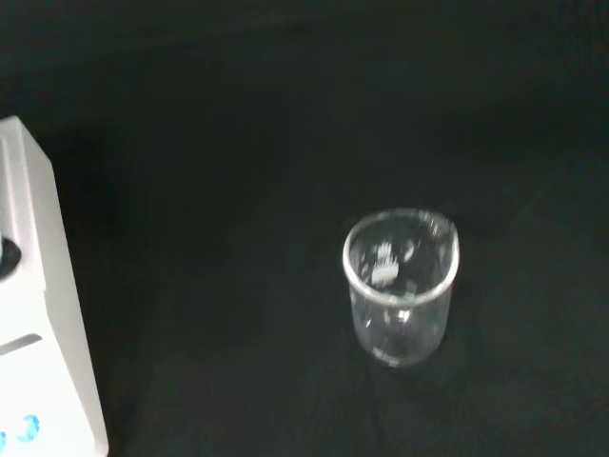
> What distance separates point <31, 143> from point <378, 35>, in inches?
The distance is about 11.2 inches.
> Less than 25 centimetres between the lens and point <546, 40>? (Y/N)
N
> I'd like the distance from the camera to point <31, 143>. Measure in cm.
Roughly 40.1 centimetres from the viewpoint.
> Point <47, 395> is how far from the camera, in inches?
The depth is 11.3 inches.
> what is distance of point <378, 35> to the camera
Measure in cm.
Close to 49.4 centimetres.
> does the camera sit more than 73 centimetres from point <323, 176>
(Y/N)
N
